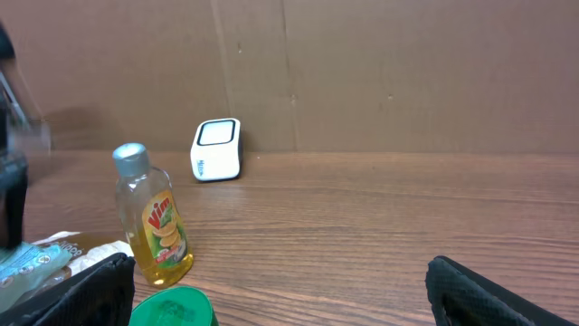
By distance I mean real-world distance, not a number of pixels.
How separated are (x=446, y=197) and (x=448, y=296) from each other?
1.328 feet

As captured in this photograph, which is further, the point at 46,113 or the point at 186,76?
the point at 46,113

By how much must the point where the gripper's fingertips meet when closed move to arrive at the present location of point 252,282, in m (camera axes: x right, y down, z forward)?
(-0.038, 0.101, 0.235)

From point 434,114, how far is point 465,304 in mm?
541

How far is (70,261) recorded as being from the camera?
35.2 cm

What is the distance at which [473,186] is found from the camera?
455 mm

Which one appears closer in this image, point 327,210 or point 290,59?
point 327,210

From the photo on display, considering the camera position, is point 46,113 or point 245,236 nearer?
point 245,236

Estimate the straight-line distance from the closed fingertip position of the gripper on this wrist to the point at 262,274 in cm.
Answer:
26.4

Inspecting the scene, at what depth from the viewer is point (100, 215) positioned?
494 mm

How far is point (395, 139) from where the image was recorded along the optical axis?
23.15 inches

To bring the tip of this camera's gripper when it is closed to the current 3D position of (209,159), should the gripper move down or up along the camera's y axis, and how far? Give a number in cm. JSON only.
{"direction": "up", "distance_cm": 3.9}

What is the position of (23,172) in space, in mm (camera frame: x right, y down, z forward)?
(-236, 9, 261)

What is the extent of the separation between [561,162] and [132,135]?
92.0 cm

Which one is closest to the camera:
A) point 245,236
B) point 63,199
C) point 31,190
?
point 245,236

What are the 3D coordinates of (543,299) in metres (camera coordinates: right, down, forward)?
(0.242, 0.130, 0.275)

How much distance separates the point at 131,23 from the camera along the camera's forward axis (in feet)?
2.08

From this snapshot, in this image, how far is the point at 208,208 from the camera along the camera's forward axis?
0.48 meters

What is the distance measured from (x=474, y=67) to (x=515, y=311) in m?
0.55

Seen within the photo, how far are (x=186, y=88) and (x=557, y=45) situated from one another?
0.68 m

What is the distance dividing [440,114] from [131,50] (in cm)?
67.0

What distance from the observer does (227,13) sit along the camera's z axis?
568mm

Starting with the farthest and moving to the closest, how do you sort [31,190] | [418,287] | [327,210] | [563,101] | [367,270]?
[31,190] → [563,101] → [327,210] → [367,270] → [418,287]

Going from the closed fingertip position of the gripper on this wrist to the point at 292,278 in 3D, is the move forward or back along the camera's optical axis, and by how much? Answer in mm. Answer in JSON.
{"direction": "forward", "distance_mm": 234}

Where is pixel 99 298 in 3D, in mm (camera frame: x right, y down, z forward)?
(-50, 37, 78)

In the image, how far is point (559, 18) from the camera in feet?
1.46

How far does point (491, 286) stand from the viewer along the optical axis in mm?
71
